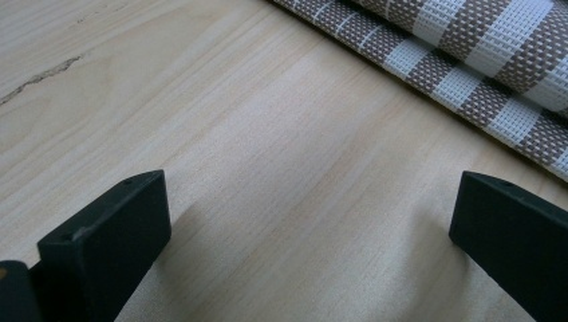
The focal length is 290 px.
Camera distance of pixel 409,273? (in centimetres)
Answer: 9.3 centimetres
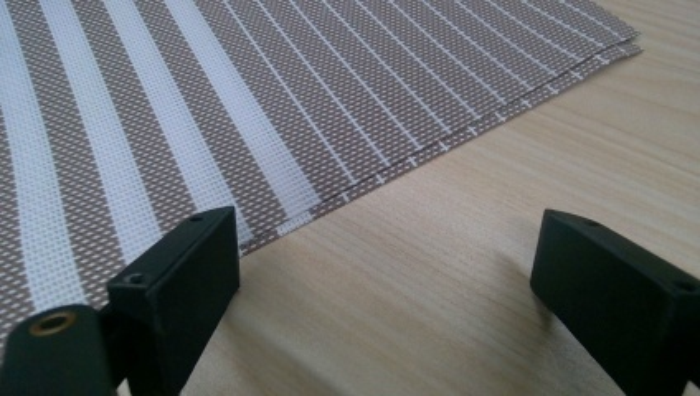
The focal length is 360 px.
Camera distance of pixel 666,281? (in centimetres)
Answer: 5.7 centimetres
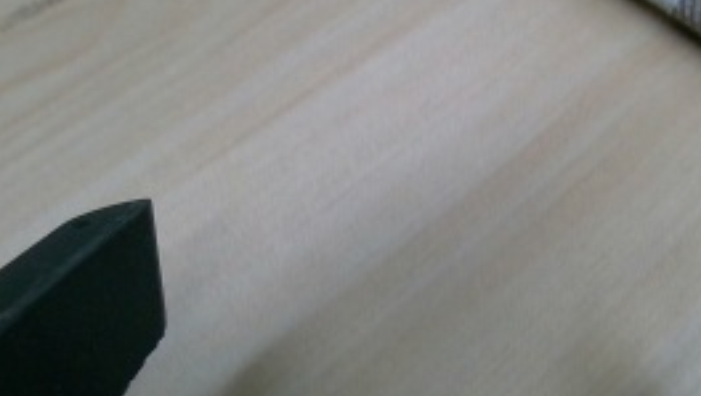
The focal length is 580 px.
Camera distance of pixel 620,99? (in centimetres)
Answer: 13.9 centimetres
